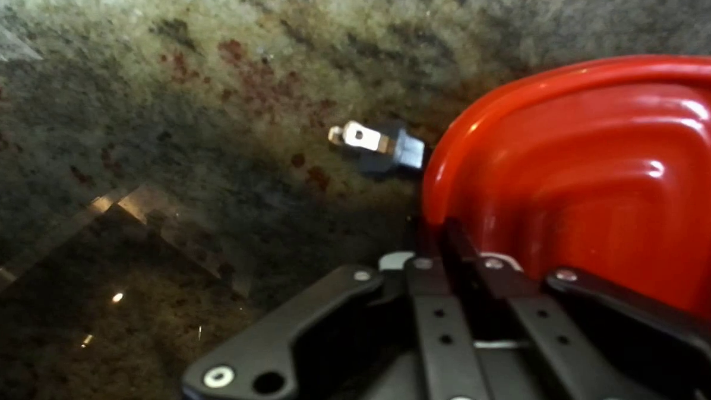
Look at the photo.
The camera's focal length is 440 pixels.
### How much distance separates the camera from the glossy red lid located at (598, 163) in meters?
About 0.173m.

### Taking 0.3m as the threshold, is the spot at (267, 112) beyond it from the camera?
No.

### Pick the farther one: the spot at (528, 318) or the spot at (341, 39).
The spot at (341, 39).

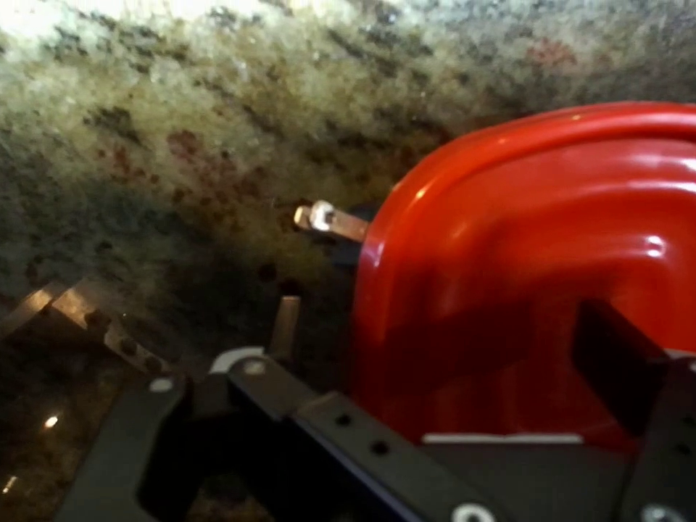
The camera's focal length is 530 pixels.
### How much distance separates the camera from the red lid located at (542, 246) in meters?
About 0.163m.

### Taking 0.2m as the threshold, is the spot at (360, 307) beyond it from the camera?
No.

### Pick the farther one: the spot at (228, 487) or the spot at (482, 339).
The spot at (228, 487).

